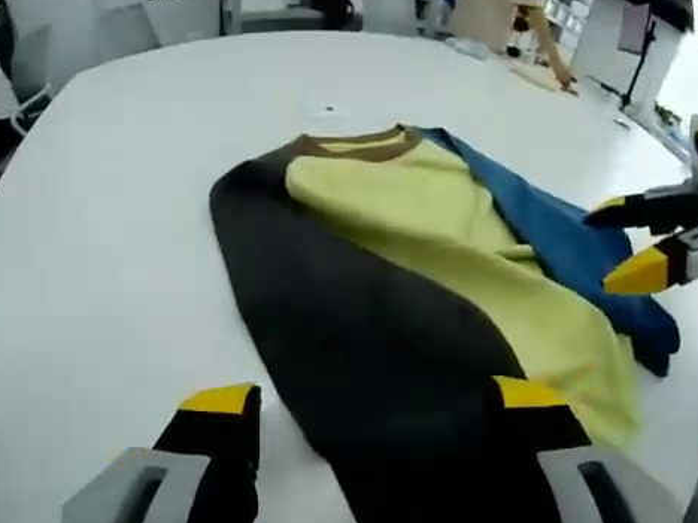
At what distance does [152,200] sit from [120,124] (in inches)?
7.79

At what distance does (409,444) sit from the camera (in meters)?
0.124

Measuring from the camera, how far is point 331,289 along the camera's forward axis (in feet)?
0.574

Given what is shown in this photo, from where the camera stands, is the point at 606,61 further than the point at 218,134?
Yes

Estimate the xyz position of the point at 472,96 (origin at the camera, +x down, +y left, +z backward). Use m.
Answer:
(-0.307, -0.226, -0.498)

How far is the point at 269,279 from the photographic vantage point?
7.08 inches

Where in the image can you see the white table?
(94, 230)

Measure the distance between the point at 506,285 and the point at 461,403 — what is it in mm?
84

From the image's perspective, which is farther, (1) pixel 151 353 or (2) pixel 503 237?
(2) pixel 503 237

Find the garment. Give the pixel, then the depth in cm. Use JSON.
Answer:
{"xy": [407, 274], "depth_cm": 18.2}

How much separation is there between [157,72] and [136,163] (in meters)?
0.348

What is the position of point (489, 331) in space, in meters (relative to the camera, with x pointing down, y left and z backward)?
(0.037, -0.073, -0.151)

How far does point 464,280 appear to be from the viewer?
0.187m

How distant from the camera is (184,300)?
17.1 cm

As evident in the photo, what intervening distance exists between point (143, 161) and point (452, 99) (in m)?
0.464

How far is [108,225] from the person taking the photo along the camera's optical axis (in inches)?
7.72

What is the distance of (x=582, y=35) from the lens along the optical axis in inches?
107.08

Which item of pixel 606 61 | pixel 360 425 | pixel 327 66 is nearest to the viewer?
pixel 360 425

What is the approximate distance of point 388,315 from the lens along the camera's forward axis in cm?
16.1
